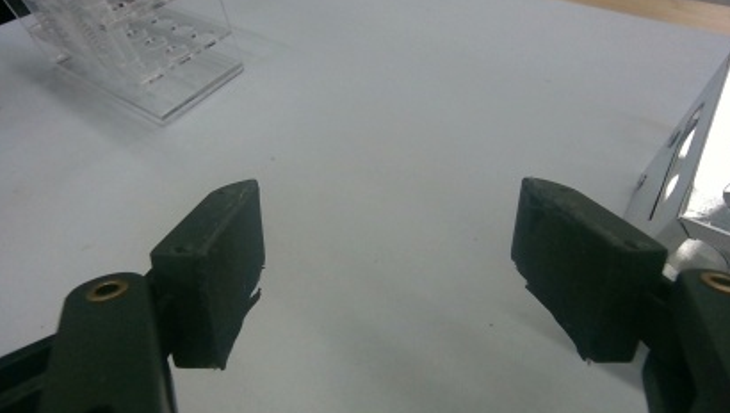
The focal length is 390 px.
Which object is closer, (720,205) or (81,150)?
(720,205)

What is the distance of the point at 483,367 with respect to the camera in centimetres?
15.7

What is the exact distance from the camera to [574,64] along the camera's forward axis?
0.927 feet

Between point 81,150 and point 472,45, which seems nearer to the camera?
point 81,150

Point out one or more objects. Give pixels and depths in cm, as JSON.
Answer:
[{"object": "metal rack", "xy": [695, 173], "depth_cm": 12.1}]

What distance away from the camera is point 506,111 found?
0.838 feet

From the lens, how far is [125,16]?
223 mm

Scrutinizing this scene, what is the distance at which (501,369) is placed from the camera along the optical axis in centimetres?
15.7

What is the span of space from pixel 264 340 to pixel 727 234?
0.543 ft

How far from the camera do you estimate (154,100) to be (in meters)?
0.28

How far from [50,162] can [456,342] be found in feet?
0.90

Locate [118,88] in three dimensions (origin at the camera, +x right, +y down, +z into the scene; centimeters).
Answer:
(-18.3, -8.8, 28.3)

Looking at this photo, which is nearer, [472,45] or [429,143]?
[429,143]

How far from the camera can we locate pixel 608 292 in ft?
0.24

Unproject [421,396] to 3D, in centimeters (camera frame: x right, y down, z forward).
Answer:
(2.2, 7.5, 15.2)

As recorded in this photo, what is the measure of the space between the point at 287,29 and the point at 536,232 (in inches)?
12.52

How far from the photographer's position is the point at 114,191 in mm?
232

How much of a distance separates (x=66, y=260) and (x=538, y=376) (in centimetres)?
23.6
